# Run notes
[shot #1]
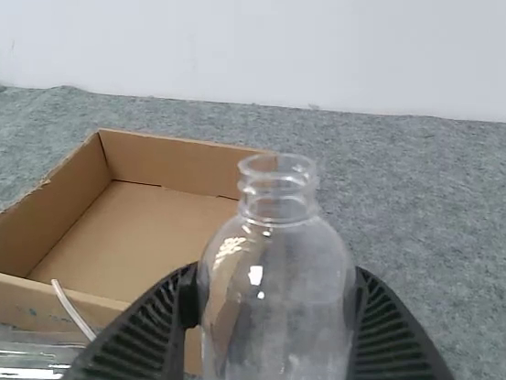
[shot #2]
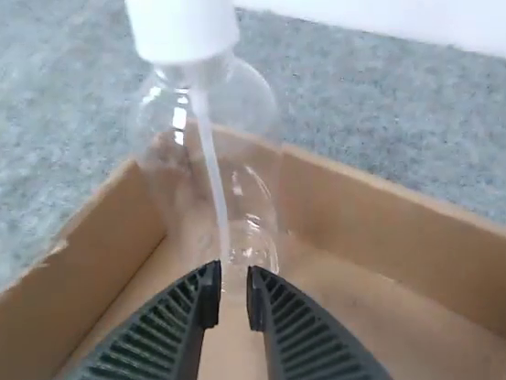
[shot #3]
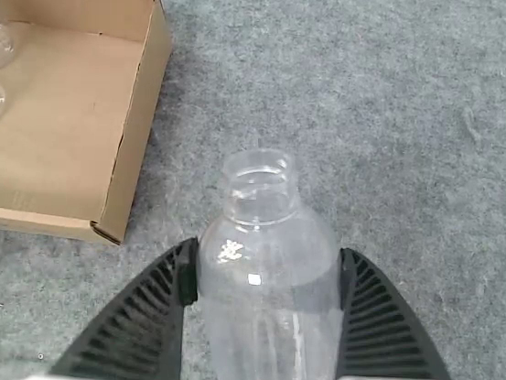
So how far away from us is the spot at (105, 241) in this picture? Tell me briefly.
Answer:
Roughly 25.7 centimetres from the viewpoint.
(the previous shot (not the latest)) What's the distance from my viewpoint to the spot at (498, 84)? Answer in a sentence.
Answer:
I'd estimate 23.4 centimetres.
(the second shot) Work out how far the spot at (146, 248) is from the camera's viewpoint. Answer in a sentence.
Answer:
I'd estimate 17.9 centimetres.
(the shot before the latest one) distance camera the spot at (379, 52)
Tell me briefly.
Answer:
Looks like 25.7 centimetres.
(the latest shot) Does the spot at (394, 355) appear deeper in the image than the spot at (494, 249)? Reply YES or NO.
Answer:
NO
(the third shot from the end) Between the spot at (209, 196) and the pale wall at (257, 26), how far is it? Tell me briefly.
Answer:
About 19.1 centimetres, straight-line.
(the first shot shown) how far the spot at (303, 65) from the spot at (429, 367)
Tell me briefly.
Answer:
About 39.2 centimetres.
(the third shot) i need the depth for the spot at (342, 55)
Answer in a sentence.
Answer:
I'd say 31.8 centimetres.
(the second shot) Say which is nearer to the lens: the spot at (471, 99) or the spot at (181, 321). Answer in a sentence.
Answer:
The spot at (181, 321) is closer to the camera.
